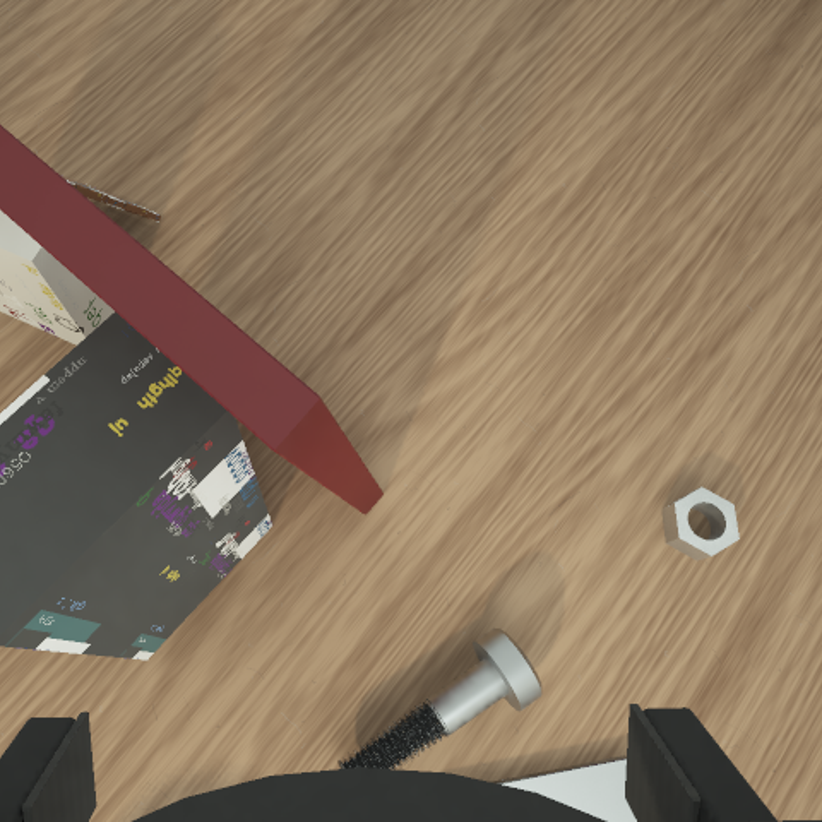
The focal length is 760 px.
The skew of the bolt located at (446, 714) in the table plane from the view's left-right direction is 34 deg.
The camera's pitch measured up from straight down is 20 deg.
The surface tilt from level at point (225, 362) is 11 deg.
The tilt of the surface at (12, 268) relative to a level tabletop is 90 deg.
